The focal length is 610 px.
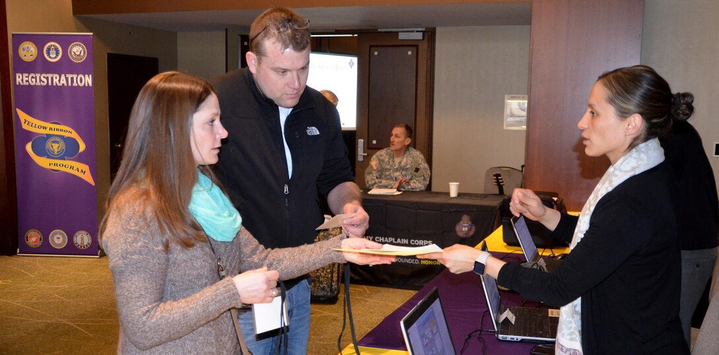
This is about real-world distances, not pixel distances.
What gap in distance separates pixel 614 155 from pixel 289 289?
3.71ft

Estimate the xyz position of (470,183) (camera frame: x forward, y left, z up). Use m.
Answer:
(7.92, -1.46, -0.08)

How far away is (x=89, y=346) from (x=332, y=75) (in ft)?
16.4

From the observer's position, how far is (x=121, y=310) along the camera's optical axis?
1.37 meters

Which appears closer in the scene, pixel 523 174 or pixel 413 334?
pixel 413 334

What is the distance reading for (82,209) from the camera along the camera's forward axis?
627 cm

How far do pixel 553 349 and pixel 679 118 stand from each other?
91 centimetres

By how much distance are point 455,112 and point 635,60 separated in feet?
11.4

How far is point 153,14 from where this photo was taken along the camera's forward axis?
23.5 ft

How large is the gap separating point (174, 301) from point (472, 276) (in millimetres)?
1888

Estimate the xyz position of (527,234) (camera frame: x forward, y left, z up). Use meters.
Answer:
(3.12, -0.87, -0.29)

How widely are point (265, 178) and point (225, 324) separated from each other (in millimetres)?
500

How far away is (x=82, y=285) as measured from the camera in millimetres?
5426

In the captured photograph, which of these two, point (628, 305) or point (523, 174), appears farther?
point (523, 174)

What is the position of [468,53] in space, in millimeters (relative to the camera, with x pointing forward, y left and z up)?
(7758, -1401, 1583)

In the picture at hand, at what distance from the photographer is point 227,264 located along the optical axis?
168 cm

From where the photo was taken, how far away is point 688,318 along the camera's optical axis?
303 cm

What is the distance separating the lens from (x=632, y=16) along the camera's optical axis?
448cm

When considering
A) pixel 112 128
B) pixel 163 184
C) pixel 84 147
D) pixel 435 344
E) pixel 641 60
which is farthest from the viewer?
pixel 112 128

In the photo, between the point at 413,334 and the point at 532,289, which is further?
the point at 532,289

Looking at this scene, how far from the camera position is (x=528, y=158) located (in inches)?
191

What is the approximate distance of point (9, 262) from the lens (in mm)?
6219

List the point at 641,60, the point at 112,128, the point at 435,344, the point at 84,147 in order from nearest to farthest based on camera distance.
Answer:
the point at 435,344, the point at 641,60, the point at 84,147, the point at 112,128
